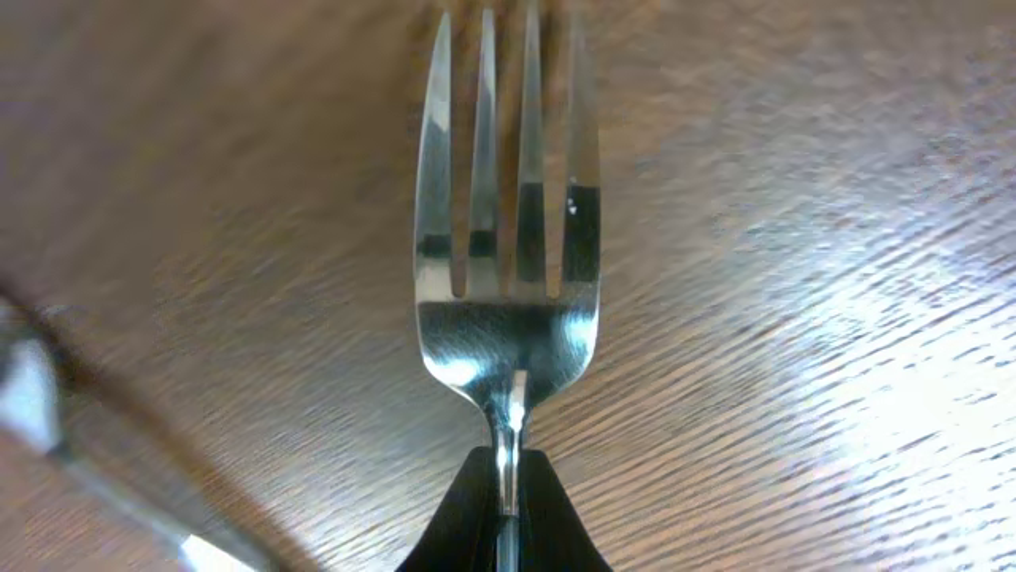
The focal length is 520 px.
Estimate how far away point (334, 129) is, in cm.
8.4
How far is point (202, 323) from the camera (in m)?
0.100
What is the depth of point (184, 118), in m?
0.086
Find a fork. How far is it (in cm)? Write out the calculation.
Location: (505, 342)
Opposite edges: (415, 286), (599, 286)
Span in the image = 599 - 415 = 184 px
Actual span: about 3.1 cm
Distance from the camera = focal length * actual span / span in the image = 520 * 3.1 / 184 = 8.8 cm
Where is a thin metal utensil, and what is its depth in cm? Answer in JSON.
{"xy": [29, 378], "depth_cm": 10.7}
